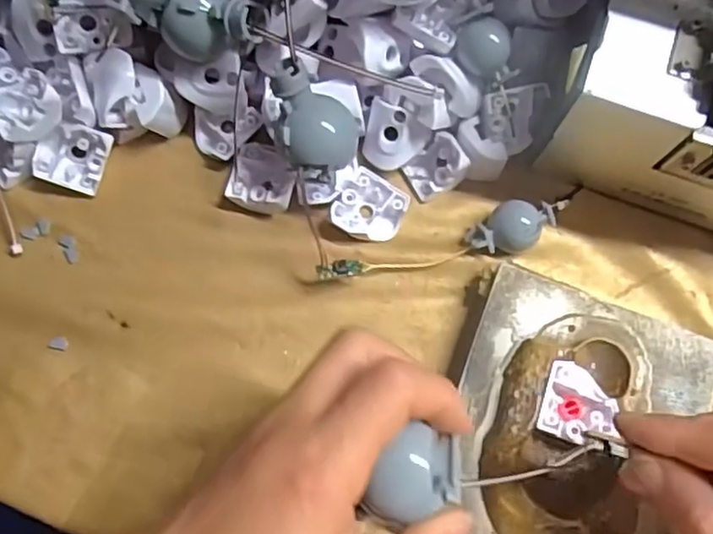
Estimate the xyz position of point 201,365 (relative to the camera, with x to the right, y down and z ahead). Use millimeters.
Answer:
(-71, 45, 297)

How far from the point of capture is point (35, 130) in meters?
0.30

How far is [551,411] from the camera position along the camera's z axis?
26.7 cm

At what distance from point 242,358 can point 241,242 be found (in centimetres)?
5.6

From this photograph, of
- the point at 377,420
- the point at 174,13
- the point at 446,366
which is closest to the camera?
the point at 377,420

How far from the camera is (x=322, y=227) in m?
0.32

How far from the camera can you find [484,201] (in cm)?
32.5

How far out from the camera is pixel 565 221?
0.32 m

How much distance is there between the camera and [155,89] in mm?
307

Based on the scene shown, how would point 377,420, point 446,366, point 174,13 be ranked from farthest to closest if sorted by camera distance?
point 446,366 > point 174,13 > point 377,420

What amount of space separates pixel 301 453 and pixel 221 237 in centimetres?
15.1

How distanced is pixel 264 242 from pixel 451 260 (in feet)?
0.30

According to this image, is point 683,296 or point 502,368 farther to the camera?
point 683,296

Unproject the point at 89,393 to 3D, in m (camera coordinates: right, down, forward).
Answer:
(-0.121, 0.057, 0.293)

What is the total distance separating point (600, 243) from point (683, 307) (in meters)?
0.05

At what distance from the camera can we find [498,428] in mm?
265

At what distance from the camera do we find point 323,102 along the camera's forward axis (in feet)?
0.94

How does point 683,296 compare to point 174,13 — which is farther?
point 683,296

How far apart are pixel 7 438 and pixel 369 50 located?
237 mm

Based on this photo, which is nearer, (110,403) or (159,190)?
(110,403)

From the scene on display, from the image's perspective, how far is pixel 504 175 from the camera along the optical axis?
325mm

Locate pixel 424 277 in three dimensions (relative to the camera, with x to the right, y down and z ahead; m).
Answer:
(0.033, 0.005, 0.312)

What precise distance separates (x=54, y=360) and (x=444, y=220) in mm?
196
